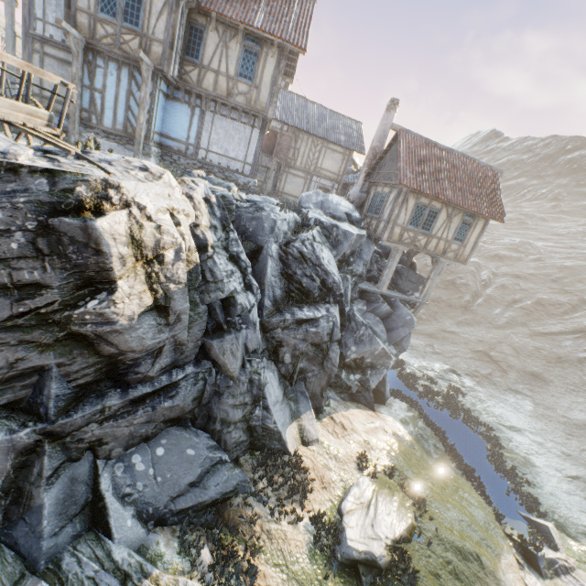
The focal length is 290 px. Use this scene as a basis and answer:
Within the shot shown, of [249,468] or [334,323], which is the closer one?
[249,468]

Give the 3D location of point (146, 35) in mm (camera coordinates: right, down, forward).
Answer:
(-5995, -10515, 11953)

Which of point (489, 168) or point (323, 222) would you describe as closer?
point (323, 222)

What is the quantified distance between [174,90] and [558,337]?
39.1 metres

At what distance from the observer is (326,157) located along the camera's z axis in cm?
2584

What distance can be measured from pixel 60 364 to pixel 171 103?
45.7 ft

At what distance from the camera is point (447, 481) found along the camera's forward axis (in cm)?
1327

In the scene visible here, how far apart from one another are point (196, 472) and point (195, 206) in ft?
23.1

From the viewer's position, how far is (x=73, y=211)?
4.78 metres

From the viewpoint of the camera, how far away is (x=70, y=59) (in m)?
13.7

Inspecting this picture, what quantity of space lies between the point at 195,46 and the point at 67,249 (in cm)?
1341

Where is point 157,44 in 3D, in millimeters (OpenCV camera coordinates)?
(-5592, -10294, 12133)

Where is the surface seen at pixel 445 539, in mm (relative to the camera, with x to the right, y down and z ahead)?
(5179, 8382, 9953)

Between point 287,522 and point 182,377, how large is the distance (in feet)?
16.8

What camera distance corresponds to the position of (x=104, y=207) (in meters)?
5.04

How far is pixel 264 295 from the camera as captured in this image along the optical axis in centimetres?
1034

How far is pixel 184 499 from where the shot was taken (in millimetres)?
7492

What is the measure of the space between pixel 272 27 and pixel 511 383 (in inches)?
1180

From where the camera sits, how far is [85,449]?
6.32 m

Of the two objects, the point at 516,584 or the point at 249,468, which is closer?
the point at 249,468

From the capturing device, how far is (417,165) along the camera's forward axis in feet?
53.5

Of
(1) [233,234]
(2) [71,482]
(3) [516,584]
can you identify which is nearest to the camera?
(2) [71,482]

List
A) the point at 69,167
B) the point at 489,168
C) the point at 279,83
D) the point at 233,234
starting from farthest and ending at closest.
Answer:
the point at 489,168 > the point at 279,83 > the point at 233,234 > the point at 69,167
